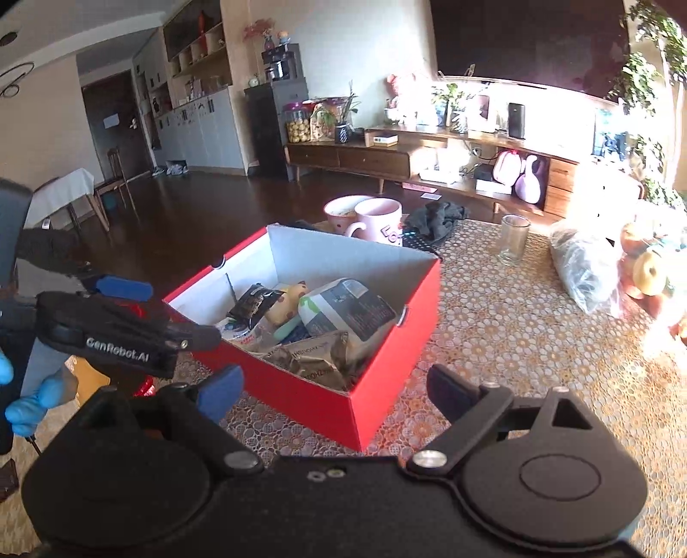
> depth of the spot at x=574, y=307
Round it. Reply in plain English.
It's about 41 centimeters away.
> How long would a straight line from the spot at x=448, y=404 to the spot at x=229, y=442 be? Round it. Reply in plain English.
Around 8 centimeters.
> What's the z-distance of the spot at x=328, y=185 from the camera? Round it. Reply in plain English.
Its depth is about 244 centimeters.
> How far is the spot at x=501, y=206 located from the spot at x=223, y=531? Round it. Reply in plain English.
Roughly 205 centimeters in a straight line.
